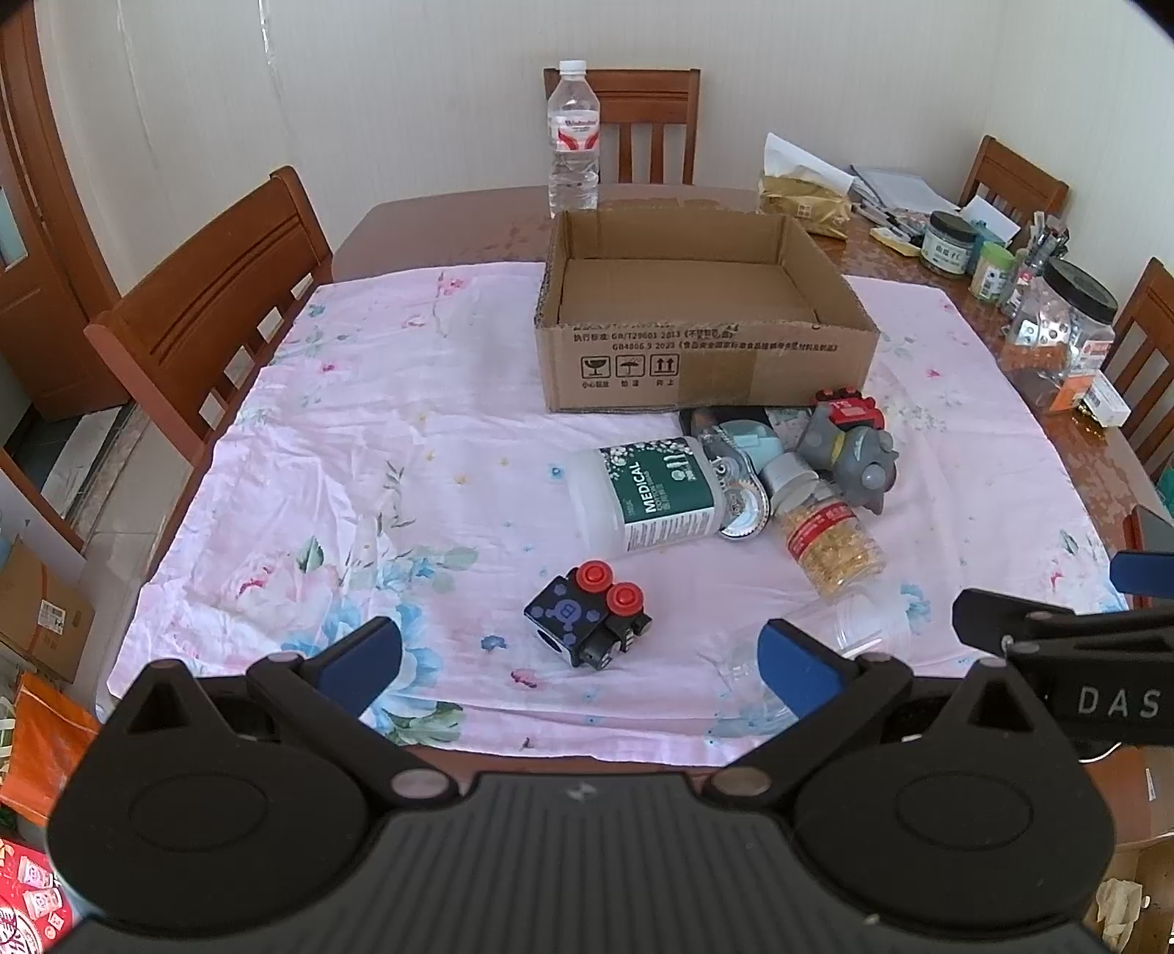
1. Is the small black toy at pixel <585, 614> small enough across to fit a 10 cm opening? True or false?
True.
